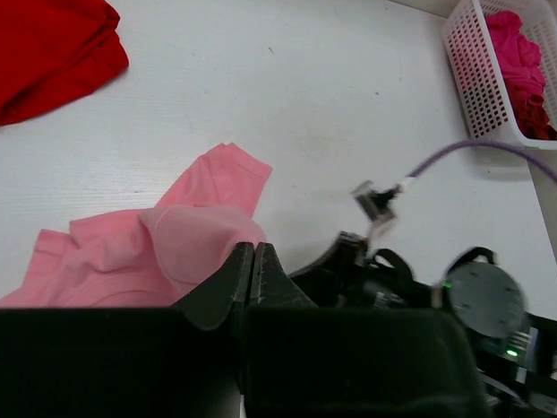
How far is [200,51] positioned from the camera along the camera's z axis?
492 mm

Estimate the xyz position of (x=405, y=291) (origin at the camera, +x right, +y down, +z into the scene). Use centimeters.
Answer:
(11.7, 7.6, 32.6)

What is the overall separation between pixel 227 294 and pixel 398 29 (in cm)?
74.9

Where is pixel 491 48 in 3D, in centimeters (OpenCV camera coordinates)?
(37.2, -28.0, 61.9)

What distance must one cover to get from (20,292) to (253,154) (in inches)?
12.26

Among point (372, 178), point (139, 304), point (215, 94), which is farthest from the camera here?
point (372, 178)

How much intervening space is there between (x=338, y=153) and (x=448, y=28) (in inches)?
16.19

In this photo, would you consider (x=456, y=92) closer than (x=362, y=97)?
No

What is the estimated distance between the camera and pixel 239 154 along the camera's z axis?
18.74 inches

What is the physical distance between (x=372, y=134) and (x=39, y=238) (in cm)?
49.6

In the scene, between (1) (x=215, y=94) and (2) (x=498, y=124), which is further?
(2) (x=498, y=124)

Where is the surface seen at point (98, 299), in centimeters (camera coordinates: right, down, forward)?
(-19.1, 9.5, 36.3)

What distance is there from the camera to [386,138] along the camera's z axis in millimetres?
604

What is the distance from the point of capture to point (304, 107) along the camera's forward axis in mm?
546

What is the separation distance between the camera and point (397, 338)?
0.032m

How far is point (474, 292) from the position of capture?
0.265m

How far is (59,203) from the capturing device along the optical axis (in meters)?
0.373

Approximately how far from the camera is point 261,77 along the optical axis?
0.526 m

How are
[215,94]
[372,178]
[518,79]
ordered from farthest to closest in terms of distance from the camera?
[518,79] > [372,178] > [215,94]

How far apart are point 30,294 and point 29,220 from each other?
0.252 ft

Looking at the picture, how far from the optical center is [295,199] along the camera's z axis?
1.638 feet

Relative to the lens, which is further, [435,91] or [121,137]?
[435,91]

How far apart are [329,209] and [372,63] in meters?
0.301
